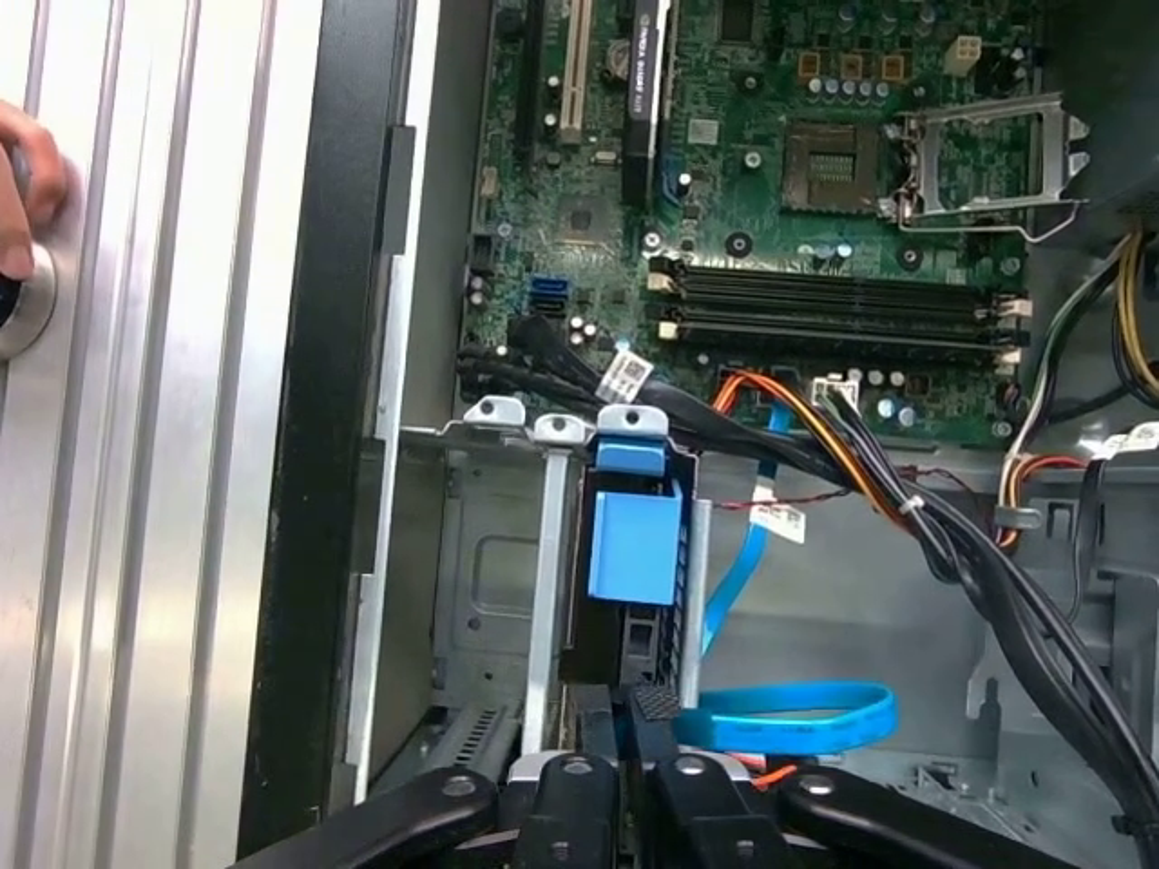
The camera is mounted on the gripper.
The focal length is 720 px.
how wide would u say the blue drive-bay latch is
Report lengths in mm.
Approx. 22 millimetres
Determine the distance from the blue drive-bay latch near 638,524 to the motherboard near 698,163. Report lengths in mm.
Approx. 211 millimetres
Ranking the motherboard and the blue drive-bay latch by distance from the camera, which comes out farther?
The motherboard
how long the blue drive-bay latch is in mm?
Approx. 47 millimetres
